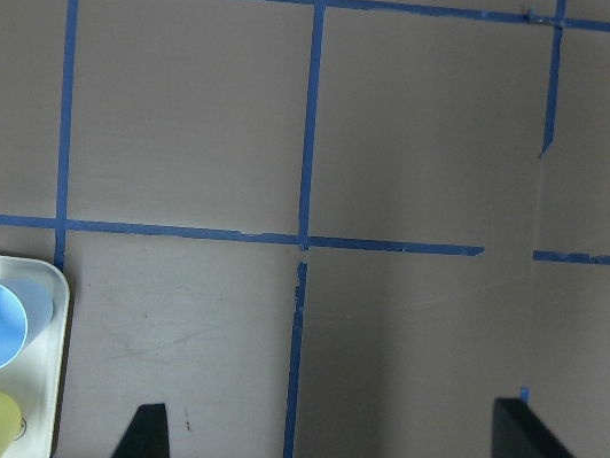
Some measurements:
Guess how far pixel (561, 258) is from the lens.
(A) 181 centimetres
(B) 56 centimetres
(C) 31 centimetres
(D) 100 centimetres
(B) 56 centimetres
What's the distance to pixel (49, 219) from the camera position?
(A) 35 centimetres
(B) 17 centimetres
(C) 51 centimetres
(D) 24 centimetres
(C) 51 centimetres
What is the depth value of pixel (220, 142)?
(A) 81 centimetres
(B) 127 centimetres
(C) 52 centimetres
(C) 52 centimetres
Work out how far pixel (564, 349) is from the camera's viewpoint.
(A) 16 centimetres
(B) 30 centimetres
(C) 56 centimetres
(C) 56 centimetres
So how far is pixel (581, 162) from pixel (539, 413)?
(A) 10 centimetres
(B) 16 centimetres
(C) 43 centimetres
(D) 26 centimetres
(D) 26 centimetres
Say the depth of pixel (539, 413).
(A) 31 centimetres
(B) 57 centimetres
(B) 57 centimetres
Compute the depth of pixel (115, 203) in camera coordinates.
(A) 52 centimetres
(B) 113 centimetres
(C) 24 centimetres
(A) 52 centimetres
